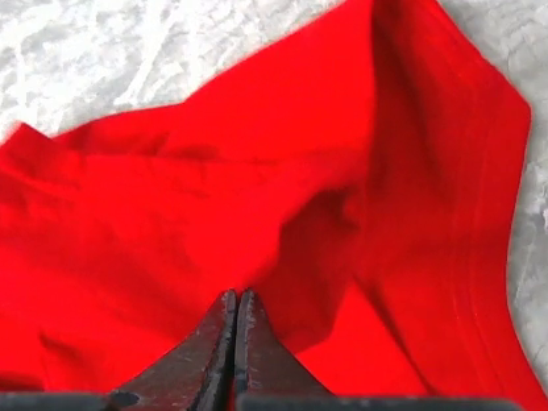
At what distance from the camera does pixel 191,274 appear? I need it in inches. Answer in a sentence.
The depth of pixel 191,274 is 9.4 inches.
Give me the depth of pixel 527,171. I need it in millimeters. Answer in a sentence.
In this image, the depth of pixel 527,171 is roughly 210 millimeters.
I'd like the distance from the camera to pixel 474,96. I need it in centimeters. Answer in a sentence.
Relative to the camera, pixel 474,96 sits at a depth of 20.9 centimeters.
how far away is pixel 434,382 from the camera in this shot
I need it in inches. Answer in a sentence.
In camera coordinates, pixel 434,382 has a depth of 8.7 inches.
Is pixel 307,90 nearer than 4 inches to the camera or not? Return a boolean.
false
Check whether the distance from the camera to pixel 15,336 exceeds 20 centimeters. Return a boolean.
true
